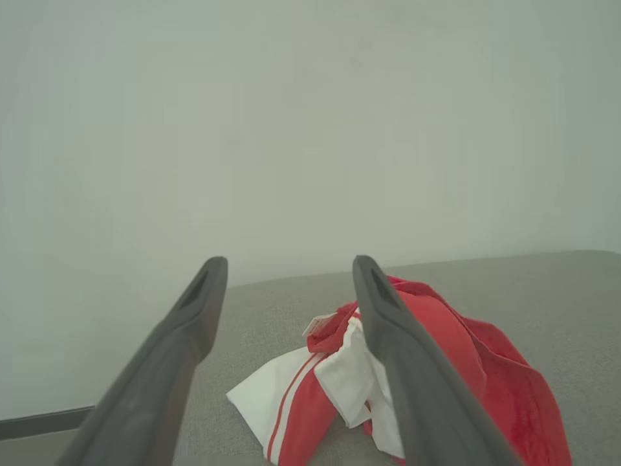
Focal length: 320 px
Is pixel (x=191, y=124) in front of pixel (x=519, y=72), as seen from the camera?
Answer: Yes
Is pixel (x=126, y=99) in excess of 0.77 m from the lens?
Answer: No
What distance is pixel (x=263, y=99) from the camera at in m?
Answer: Depth: 0.457 m.
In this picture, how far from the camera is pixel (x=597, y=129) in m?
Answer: Maybe 0.653 m.
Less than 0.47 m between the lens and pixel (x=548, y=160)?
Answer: No
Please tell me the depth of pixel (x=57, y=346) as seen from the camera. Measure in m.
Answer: Roughly 0.505 m from the viewpoint.
